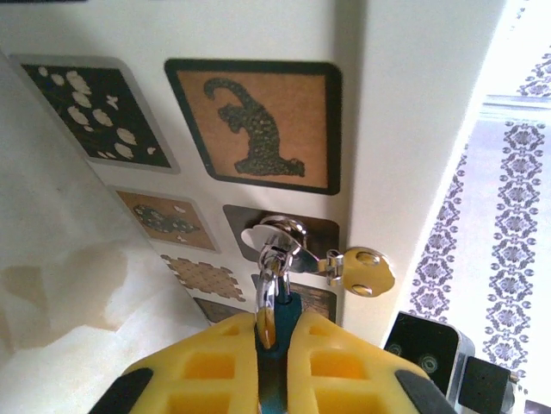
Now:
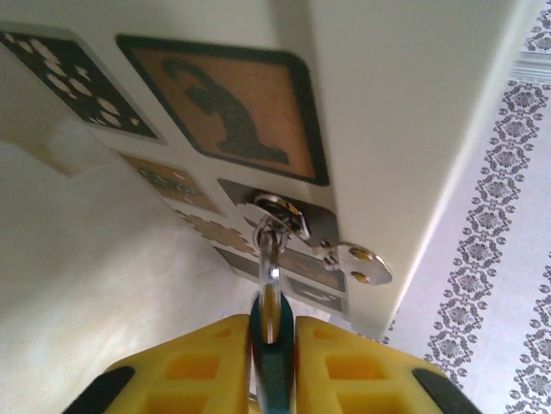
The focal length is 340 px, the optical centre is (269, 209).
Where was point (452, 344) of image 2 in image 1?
hidden
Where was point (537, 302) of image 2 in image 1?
[488, 310]
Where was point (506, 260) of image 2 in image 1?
[457, 276]
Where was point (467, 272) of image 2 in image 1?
[426, 290]
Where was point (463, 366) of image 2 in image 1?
hidden
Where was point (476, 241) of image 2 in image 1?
[429, 261]
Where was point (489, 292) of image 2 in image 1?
[447, 307]
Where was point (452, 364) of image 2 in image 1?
hidden
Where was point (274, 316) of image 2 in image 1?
moved
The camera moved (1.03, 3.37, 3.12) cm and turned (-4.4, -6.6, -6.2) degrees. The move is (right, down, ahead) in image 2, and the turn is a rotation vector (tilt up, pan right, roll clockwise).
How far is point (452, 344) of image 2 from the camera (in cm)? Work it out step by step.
Match in image 1: hidden, so can't triangulate
Estimated depth ≈ 58.9 cm
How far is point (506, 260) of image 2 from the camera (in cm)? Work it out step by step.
Match in image 1: (457, 276)
Lens distortion: small
With the camera's turn undone = (457, 276) rotated by (4.4, 6.6, 6.2) degrees = (501, 276)
Parallax in y = 276 - 260 = 16 px
Pixels from centre = 276 - 209 = 67 px
Depth = (focal length · move down - pixels from centre · move ahead) / parallax = (340 · 3.37 - 67 · 3.12) / 16 = (1145.8 - 209.04) / 16 = 936.76 / 16 = 58.5 cm
